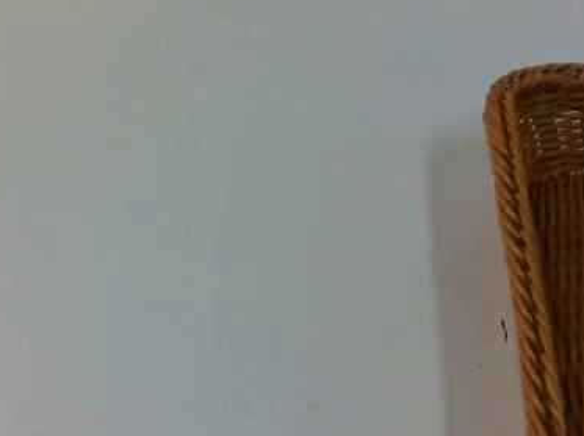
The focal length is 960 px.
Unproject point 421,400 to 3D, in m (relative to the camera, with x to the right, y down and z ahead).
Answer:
(0.064, 0.090, 0.470)

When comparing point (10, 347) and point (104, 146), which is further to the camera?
point (104, 146)

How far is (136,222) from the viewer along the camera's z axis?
560 millimetres

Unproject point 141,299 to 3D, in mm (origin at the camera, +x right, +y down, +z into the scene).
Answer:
(-82, 44, 518)

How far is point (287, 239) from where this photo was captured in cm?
54.9

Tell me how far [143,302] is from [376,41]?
0.274m

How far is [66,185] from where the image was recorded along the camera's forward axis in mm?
584

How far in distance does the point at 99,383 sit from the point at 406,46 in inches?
13.13

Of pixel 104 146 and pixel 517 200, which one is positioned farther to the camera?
pixel 104 146

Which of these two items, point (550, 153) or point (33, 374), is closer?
point (33, 374)

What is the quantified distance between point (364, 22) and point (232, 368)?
1.028 feet

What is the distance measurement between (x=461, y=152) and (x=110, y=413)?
0.271m

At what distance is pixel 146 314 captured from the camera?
1.674 feet

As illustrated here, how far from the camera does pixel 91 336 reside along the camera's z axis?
500 millimetres

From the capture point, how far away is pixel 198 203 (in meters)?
0.570

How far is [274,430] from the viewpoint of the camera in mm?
459

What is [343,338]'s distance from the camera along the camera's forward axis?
1.635ft

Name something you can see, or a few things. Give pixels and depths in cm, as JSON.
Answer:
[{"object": "basket", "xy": [519, 291], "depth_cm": 44.5}]
